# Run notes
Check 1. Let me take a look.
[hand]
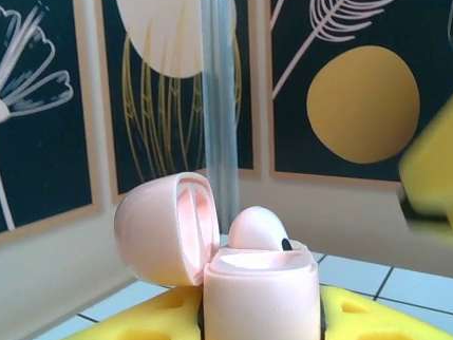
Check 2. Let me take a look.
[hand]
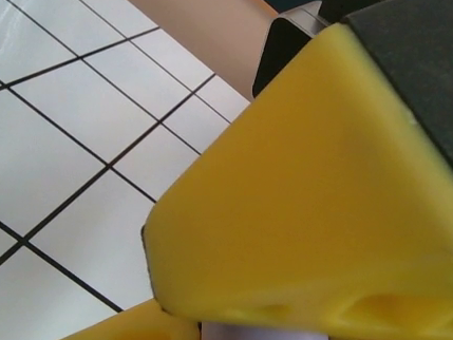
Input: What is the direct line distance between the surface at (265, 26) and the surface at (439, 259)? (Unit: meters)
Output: Approximately 0.611 metres.
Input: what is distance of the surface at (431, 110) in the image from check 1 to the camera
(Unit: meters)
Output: Looks like 0.572 metres.
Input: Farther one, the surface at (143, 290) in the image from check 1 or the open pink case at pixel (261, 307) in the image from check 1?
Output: The surface at (143, 290) in the image from check 1 is the more distant one.
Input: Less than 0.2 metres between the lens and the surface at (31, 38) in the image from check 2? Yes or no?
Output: No
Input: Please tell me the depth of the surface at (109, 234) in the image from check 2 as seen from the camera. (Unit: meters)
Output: Looks like 0.301 metres.
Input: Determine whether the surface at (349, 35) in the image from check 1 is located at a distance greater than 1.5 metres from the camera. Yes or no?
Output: No
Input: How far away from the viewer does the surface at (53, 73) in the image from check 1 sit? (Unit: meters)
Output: That's 0.504 metres.
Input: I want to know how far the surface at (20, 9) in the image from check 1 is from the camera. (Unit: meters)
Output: About 0.464 metres.
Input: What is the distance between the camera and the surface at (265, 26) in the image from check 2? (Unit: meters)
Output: The depth is 0.605 metres.
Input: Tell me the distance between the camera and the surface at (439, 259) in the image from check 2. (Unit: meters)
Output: The surface at (439, 259) in the image from check 2 sits about 0.036 metres away.
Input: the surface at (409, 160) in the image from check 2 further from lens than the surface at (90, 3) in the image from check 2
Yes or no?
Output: No
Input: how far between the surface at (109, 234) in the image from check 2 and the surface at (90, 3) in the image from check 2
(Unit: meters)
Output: Just about 0.332 metres.
